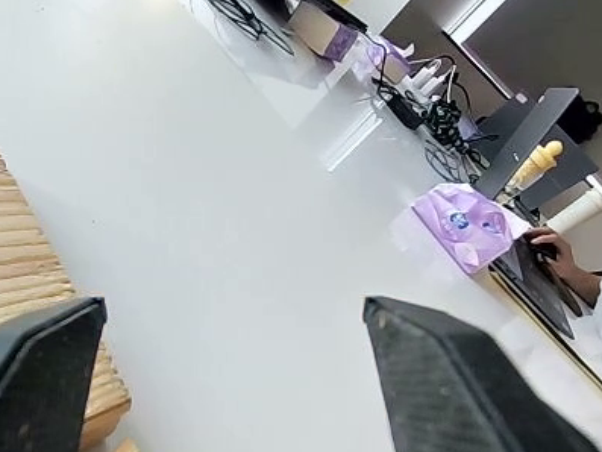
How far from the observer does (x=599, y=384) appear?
657 millimetres

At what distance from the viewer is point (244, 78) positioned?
1.582ft

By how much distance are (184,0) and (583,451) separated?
1.828 ft

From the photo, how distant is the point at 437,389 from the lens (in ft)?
0.231

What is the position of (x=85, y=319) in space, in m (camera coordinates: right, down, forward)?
(-0.042, 0.018, 0.085)

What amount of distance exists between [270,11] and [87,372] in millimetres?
843

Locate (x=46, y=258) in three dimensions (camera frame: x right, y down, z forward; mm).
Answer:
(-82, 10, 141)

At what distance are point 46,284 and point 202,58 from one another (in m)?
0.343

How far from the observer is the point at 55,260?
143 mm

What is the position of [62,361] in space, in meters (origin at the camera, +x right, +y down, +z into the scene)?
(-0.042, 0.024, 0.075)

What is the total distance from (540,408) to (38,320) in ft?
0.250

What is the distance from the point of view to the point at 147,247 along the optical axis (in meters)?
0.211

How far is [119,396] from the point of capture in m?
0.120

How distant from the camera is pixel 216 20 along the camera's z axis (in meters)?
0.560

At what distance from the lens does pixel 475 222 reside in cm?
59.2

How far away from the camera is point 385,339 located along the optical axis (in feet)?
0.303
